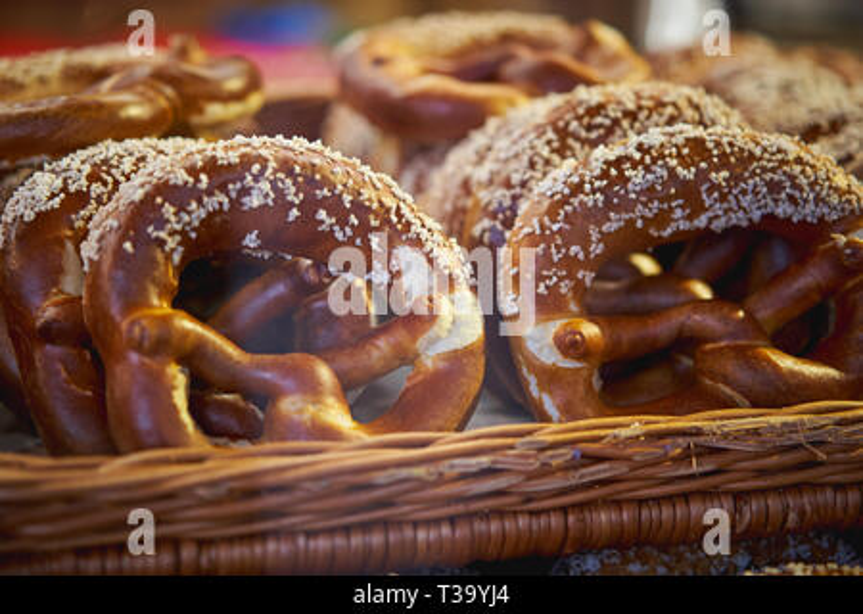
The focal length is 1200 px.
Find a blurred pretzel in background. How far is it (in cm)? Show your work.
Position in the image: (459, 81)
Edges: (328, 119), (620, 35)
Size in the image = sqrt((620 - 328)**2 + (119 - 35)**2) = 304 px
Real size ~ 13.5 cm
Distance = focal length * real size / size in the image = 1200 * 13.5 / 304 = 53.3 cm
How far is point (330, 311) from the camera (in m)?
0.375
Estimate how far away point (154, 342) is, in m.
0.321
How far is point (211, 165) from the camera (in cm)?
34.4
